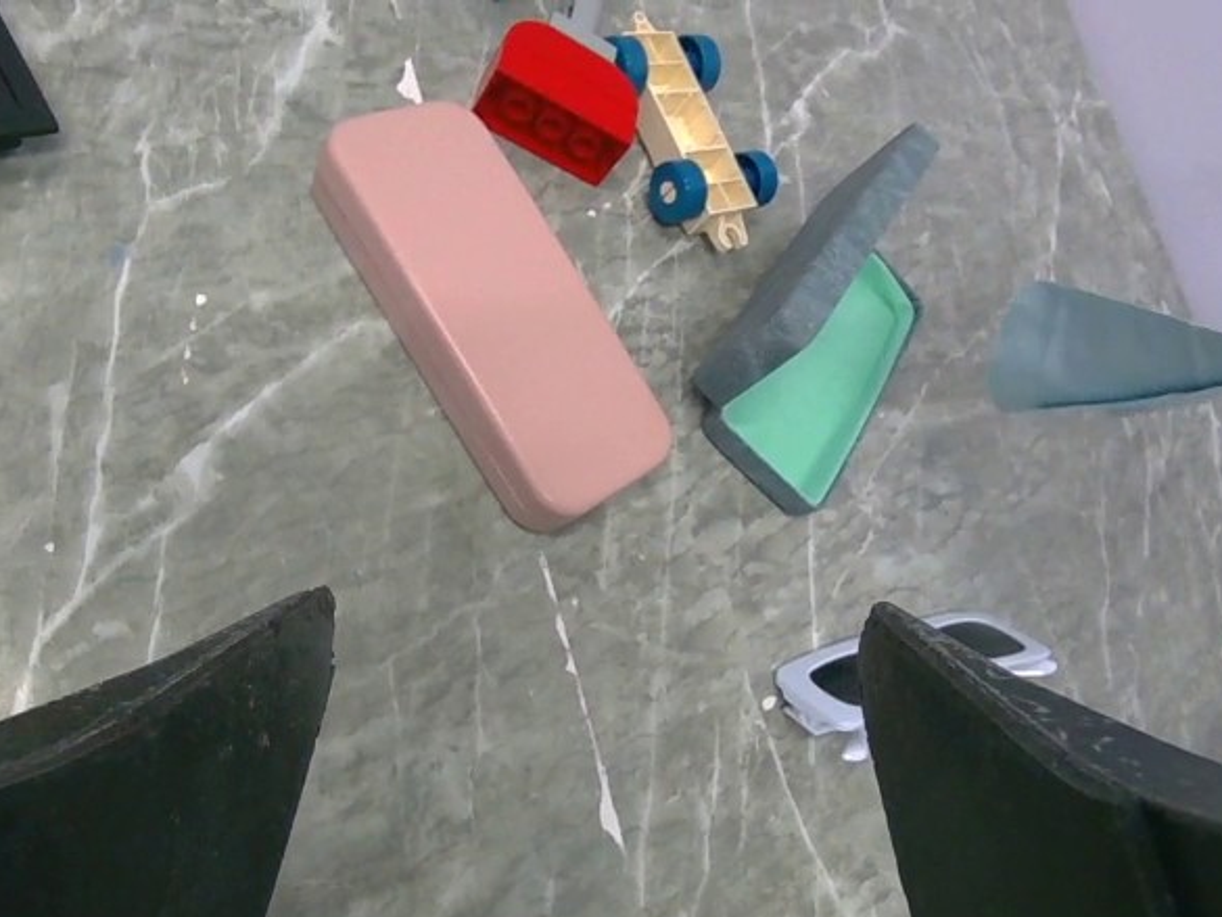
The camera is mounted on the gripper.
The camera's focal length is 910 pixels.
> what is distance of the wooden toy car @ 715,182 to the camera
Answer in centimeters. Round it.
42 centimeters, roughly.
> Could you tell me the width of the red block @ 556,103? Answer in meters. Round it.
I'd put it at 0.06 meters.
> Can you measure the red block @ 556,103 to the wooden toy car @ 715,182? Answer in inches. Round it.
They're about 3 inches apart.
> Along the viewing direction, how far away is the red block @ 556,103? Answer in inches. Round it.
Its depth is about 15 inches.
